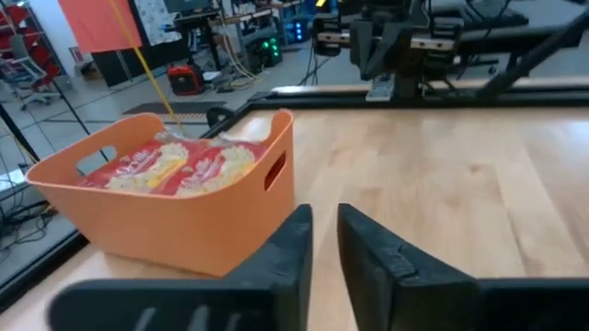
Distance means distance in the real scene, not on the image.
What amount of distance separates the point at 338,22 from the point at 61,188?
36.6 centimetres

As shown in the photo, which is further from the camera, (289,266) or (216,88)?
(216,88)

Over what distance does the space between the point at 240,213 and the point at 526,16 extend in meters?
1.053

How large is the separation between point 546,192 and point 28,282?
60.7 cm

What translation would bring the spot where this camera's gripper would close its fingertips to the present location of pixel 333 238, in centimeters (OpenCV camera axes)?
(3.1, 6.0, 22.7)

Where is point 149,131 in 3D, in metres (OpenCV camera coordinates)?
(-0.216, -0.056, 0.436)

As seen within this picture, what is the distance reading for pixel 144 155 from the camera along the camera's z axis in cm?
39.5

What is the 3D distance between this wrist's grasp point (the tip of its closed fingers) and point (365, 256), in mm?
37

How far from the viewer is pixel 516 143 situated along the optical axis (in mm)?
444

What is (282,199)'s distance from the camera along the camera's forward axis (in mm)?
335

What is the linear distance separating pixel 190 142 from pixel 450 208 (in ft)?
1.142

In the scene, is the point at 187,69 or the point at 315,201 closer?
the point at 315,201

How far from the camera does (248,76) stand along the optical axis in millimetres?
4589

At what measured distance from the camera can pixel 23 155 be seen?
2641 mm

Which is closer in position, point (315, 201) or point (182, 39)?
point (315, 201)

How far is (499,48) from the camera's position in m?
0.813

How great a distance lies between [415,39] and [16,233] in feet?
1.943

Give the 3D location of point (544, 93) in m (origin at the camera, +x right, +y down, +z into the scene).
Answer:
(0.459, -0.140, 0.547)

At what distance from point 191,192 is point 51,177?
0.578 feet

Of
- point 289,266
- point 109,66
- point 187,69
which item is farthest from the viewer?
point 109,66

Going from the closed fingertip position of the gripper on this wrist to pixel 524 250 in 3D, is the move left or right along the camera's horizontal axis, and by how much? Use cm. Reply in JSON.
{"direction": "right", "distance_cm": 20.9}

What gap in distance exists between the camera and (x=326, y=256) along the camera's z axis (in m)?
0.317

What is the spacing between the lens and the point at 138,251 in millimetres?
321

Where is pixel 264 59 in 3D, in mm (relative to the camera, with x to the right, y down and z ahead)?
(-534, -1823, 4953)

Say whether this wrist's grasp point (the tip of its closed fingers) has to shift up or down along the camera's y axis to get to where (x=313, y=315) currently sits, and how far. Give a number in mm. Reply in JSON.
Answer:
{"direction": "down", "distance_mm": 111}

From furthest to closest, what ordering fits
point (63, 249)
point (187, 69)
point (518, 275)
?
point (187, 69) → point (63, 249) → point (518, 275)

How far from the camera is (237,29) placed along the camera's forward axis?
447.2 centimetres
